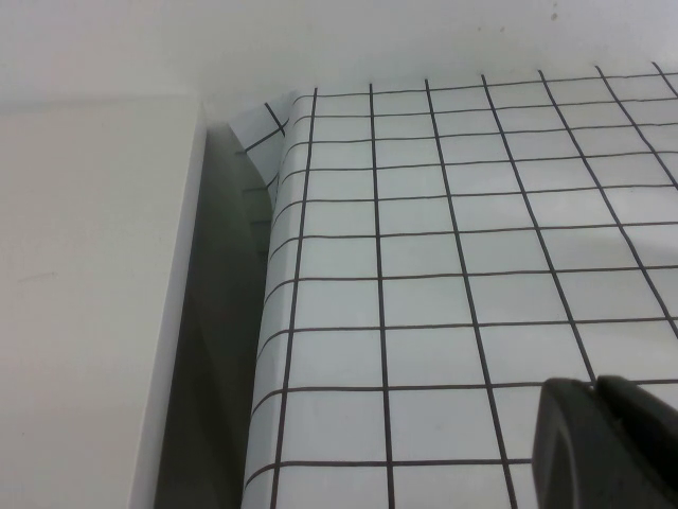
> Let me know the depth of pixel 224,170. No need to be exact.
Looks like 23 in.
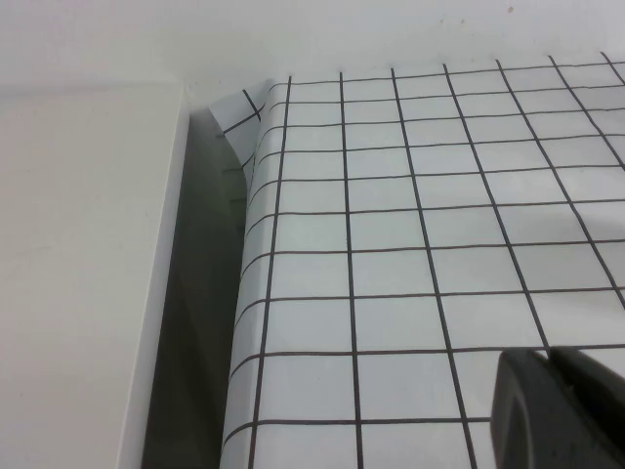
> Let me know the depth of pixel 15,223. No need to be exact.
Looks like 17 in.
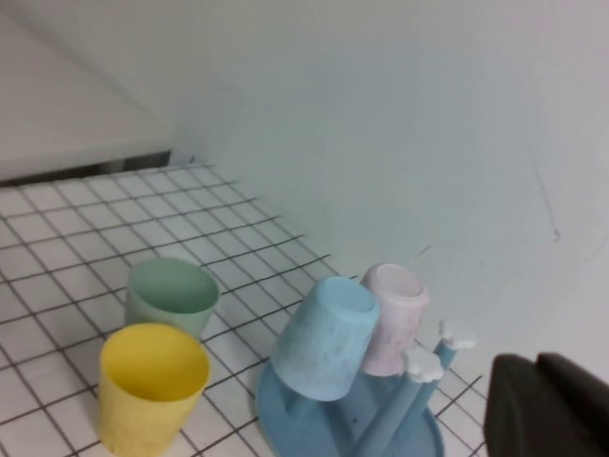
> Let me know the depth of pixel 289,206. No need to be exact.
Looks like 31 in.
